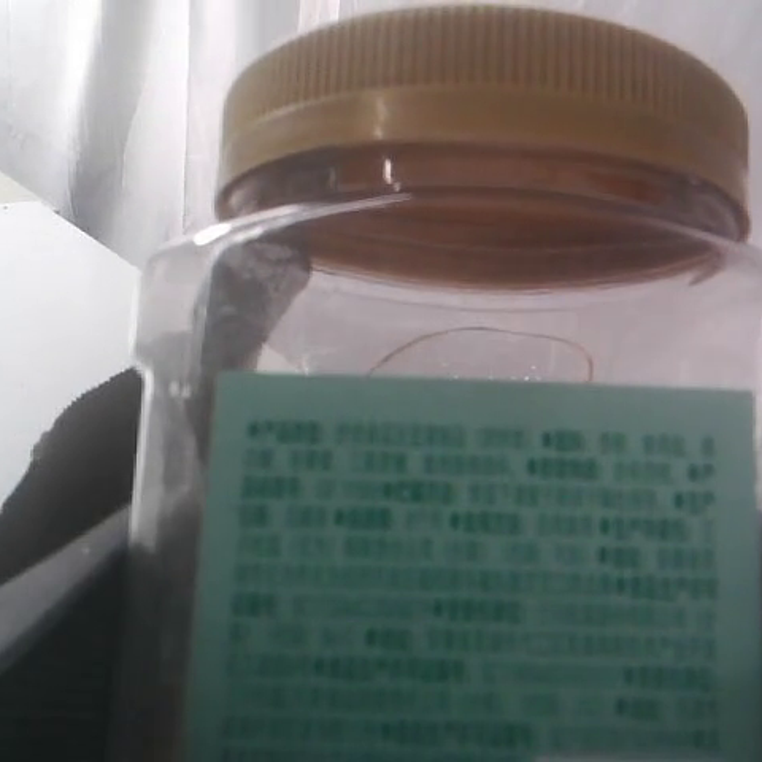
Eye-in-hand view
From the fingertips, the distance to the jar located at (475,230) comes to 0.06 m.
